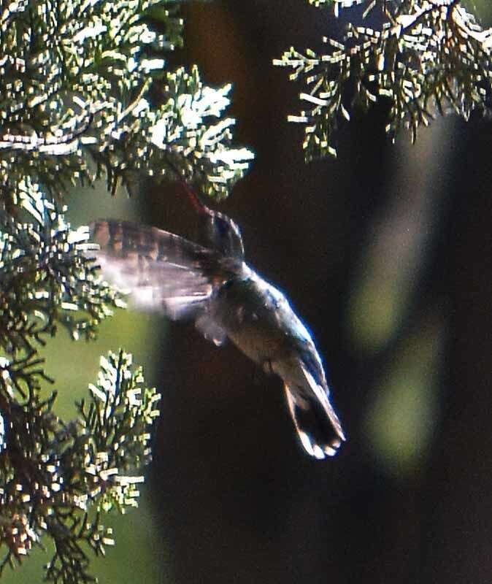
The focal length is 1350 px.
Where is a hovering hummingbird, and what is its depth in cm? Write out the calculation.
Location: (223, 307)
Endpoints: (100, 220), (343, 434)
Span in pixels = sqrt((343 - 100)**2 + (434 - 220)**2) = 324 px
Actual span ~ 9.8 cm
Distance from the camera = focal length * actual span / span in pixels = 1350 * 9.8 / 324 = 40.8 cm
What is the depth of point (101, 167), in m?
0.388
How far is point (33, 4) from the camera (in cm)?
38.3
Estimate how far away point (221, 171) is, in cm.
39.9
